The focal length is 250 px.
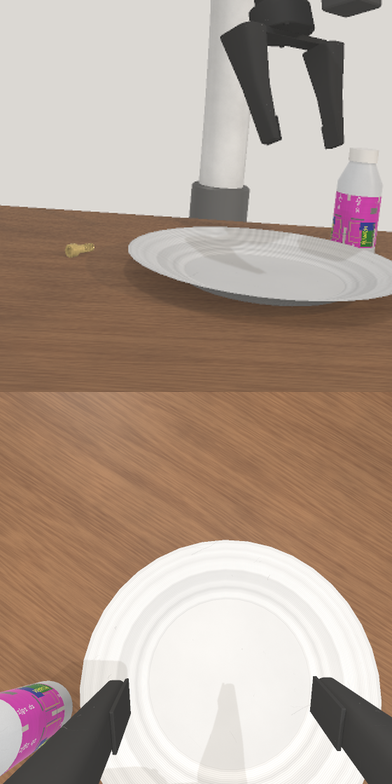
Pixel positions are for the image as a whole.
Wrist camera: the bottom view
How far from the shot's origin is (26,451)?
0.877ft

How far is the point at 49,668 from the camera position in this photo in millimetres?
223

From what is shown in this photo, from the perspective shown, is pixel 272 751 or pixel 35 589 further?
pixel 35 589

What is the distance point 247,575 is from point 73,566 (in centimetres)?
16.6

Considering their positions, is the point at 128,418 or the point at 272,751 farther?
the point at 128,418

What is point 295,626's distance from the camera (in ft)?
0.769

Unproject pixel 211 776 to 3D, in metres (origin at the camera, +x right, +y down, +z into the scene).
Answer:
(0.013, 0.153, 0.205)

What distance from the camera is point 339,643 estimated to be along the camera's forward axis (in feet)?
0.737

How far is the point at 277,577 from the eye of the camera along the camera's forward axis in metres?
0.235

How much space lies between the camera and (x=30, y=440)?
271mm

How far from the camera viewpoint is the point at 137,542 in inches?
9.89

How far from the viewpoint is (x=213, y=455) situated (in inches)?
10.89

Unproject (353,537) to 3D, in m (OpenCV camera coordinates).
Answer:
(0.163, -0.052, 0.263)

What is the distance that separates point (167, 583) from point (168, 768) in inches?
5.94

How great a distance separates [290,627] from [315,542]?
94 mm

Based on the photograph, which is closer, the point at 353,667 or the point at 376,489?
the point at 353,667

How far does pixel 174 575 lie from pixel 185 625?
47mm

